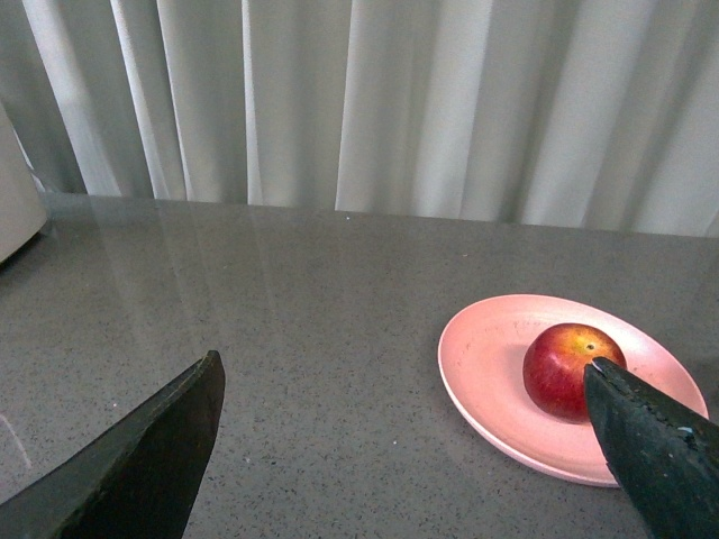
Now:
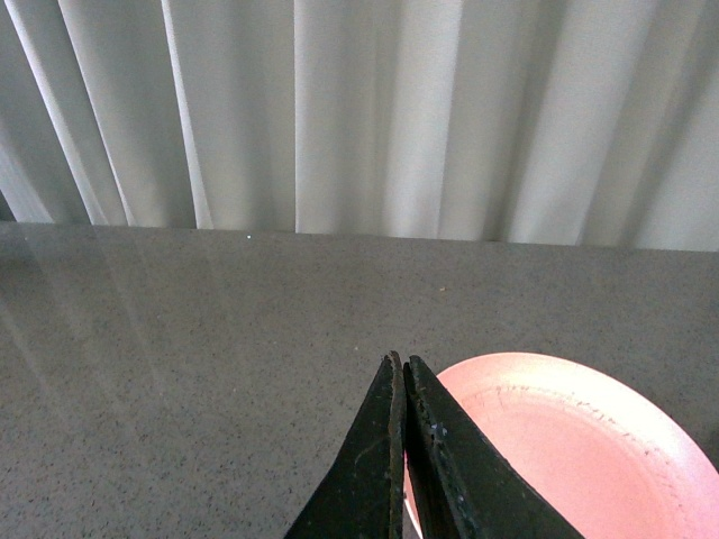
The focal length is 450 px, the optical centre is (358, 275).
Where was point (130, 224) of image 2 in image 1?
[189, 198]
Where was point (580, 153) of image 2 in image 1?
[585, 144]
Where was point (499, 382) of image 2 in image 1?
[516, 318]
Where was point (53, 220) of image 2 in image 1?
[121, 194]
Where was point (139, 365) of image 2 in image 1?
[214, 300]
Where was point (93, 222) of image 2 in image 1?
[156, 197]
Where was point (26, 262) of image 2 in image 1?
[103, 225]
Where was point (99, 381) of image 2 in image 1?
[183, 309]
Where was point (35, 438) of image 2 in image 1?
[139, 345]
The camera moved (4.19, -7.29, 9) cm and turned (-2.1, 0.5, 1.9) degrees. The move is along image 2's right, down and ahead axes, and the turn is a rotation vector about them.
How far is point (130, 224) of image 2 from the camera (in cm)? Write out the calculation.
Same point in image 1: (189, 198)
Lens distortion: small
With the camera's turn undone = (189, 198) rotated by (2.1, -0.5, -1.9) degrees = (181, 186)
Shift in x = 181 - 130 = 51 px
Pixels from centre = 181 - 358 = -177 px
Depth = (focal length * move right - pixels from centre * move ahead) / shift = (450 * 4.19 - (-177) * 9) / 51 = (1885.5 - (-1593)) / 51 = 3478.5 / 51 = 68.2 cm
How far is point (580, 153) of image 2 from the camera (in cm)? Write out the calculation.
Same point in image 1: (585, 144)
Lens distortion: small
With the camera's turn undone = (585, 144) rotated by (2.1, -0.5, -1.9) degrees = (578, 119)
Shift in y = 119 - 153 = -34 px
Pixels from centre = 119 - 275 = -156 px
Depth = (focal length * move down - pixels from centre * move ahead) / shift = (450 * (-7.29) - (-156) * 9) / (-34) = (-3280.5 - (-1404)) / (-34) = -1876.5 / (-34) = 55.2 cm
